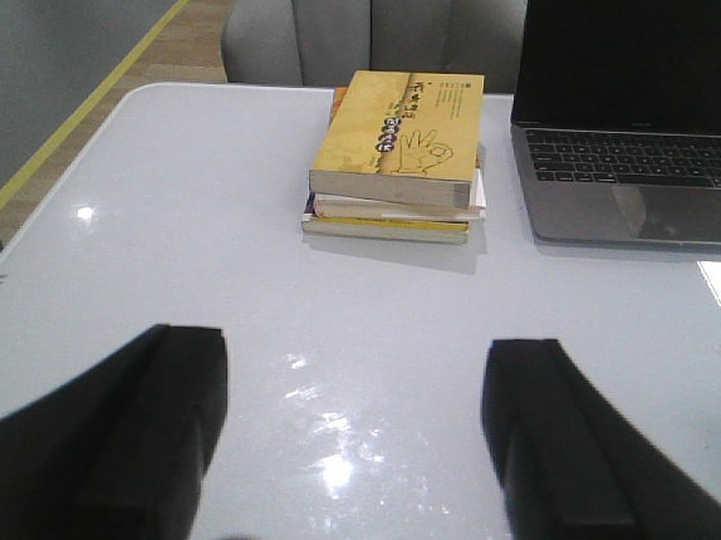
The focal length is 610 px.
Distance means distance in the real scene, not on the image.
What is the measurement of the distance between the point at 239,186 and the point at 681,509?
592 millimetres

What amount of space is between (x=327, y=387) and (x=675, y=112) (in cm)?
52.2

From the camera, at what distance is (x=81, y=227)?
0.578 metres

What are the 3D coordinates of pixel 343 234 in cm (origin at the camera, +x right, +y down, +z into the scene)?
(-1.6, -3.3, 56.8)

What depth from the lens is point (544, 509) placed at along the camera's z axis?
0.259ft

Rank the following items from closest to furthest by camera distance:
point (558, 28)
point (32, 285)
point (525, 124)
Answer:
point (32, 285) < point (558, 28) < point (525, 124)

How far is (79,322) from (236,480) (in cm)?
19.5

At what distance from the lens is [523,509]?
0.289 feet

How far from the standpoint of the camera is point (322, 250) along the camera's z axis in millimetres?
558

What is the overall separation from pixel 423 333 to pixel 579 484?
408 mm

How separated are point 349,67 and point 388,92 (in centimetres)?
41.4

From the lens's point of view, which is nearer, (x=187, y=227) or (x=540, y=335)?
(x=540, y=335)

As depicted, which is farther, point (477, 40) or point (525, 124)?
point (477, 40)

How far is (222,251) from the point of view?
55.6 cm

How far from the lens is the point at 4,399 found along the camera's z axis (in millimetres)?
439

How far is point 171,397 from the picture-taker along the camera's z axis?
0.302 ft

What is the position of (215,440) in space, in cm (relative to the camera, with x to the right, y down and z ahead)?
(-2.5, 3.0, 11.0)

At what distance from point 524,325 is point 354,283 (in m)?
0.143

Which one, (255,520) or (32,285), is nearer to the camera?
(255,520)

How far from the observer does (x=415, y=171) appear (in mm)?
534

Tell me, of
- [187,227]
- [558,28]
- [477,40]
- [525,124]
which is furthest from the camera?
[477,40]

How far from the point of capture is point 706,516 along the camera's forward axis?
0.072 m

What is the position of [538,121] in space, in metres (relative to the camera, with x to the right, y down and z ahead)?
(0.206, -0.173, 0.706)
